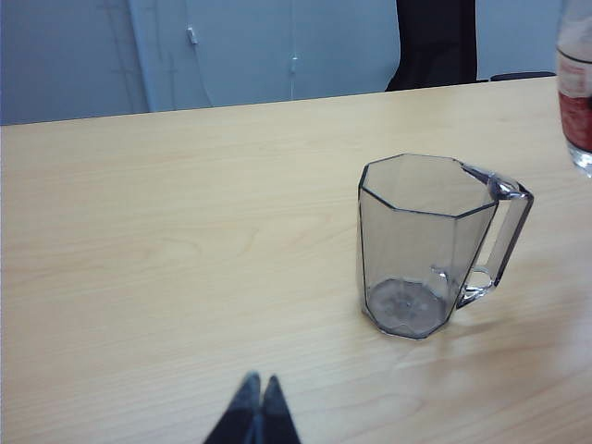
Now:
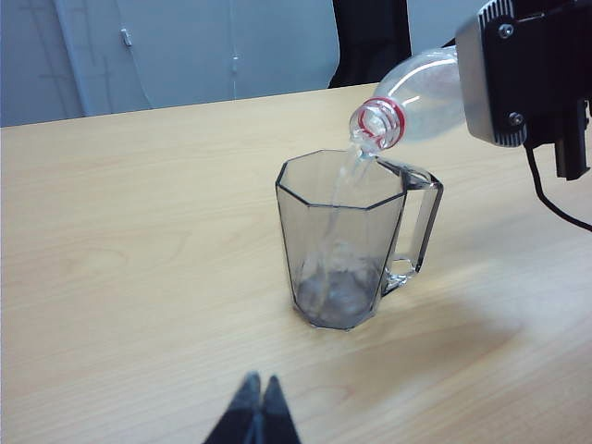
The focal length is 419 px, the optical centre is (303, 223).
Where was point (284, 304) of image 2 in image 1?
[352, 307]
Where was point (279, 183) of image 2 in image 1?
[362, 186]
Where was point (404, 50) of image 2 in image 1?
[470, 53]
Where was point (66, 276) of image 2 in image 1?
[143, 263]
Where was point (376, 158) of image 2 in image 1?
[461, 165]
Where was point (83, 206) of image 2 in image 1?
[158, 197]
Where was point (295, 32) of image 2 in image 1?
[356, 33]
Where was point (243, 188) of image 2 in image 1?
[309, 187]
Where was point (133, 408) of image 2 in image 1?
[207, 397]
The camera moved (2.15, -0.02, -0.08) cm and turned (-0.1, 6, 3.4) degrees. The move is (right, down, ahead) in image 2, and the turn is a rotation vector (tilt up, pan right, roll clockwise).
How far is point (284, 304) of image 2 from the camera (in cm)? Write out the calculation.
Same point in image 1: (352, 307)
Lens distortion: small
With the camera's turn undone = (352, 307) rotated by (0.1, -6, -3.4) degrees = (313, 304)
Disparity in x = 313 − 284 = 29 px
Pixels from centre = 313 − 303 = 10 px
Depth = (focal length × move right − pixels from centre × move ahead) ÷ disparity = (419 × 2.15 − 10 × (-0.08)) ÷ 29 = (900.85 − (-0.8)) ÷ 29 = 901.65 ÷ 29 = 31.1 cm
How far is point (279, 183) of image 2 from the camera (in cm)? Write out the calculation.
Same point in image 1: (362, 186)
Lens distortion: small
With the camera's turn undone = (362, 186) rotated by (0.1, -6, -3.4) degrees = (315, 183)
Disparity in x = 315 − 279 = 36 px
Pixels from centre = 315 − 303 = 12 px
Depth = (focal length × move right − pixels from centre × move ahead) ÷ disparity = (419 × 2.15 − 12 × (-0.08)) ÷ 36 = (900.85 − (-0.96)) ÷ 36 = 901.81 ÷ 36 = 25.1 cm
